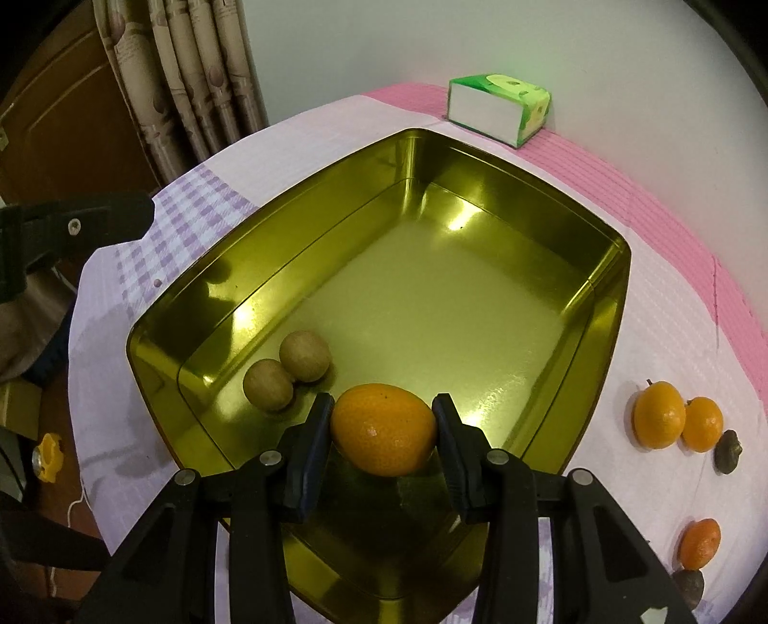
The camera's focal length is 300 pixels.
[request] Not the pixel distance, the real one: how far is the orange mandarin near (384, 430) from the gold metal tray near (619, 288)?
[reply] 136 mm.
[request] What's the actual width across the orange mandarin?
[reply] 38 mm.
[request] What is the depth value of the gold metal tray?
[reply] 116 mm.
